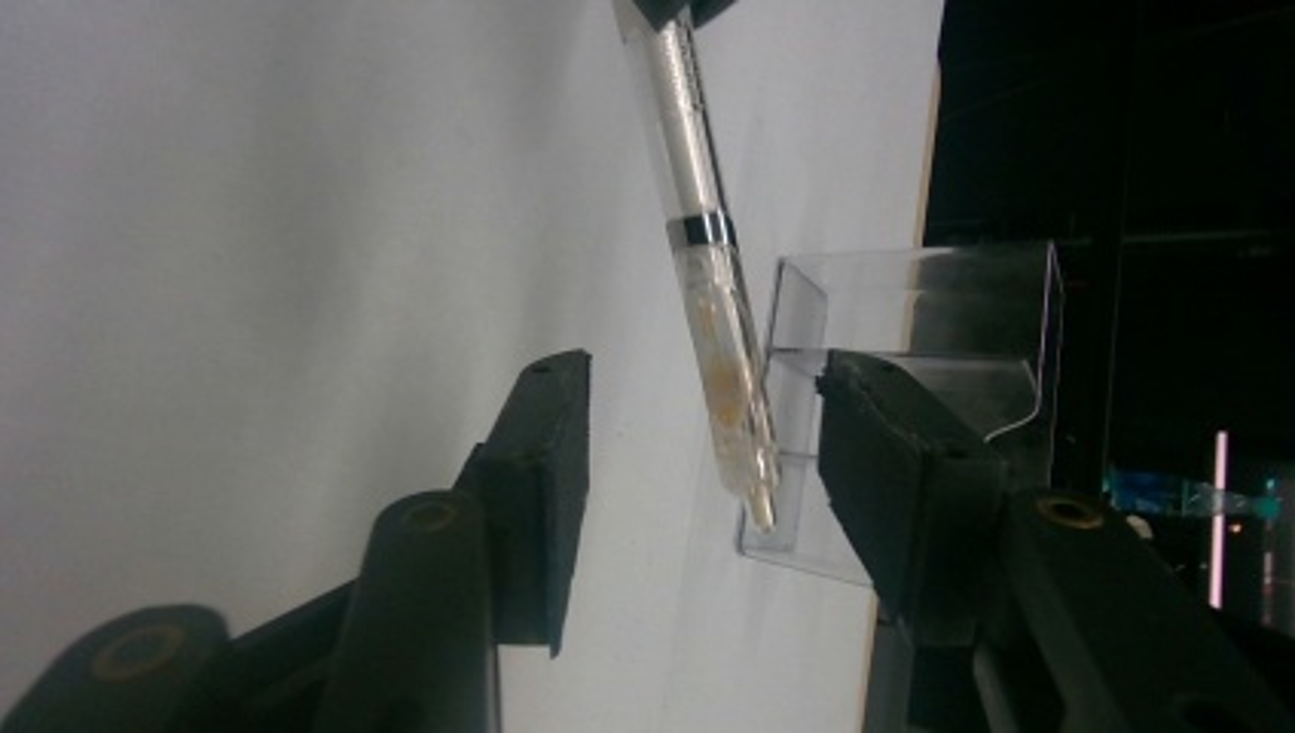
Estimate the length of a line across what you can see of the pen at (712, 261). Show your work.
True size ≈ 1.0 cm
Edge pixels: (677, 269), (736, 256)
Size in the image = √((736 - 677)² + (269 - 256)²) = 60 px
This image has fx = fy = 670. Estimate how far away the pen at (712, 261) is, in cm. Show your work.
Distance from the camera = focal length · true size / size in the image = 670 · 1.0 / 60 = 11.2 cm
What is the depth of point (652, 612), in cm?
21.6
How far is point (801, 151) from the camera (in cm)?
29.3
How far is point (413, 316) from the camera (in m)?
0.140
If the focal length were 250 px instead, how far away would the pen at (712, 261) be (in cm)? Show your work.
Distance from the camera = focal length · true size / size in the image = 250 · 1.0 / 60 = 4.2 cm
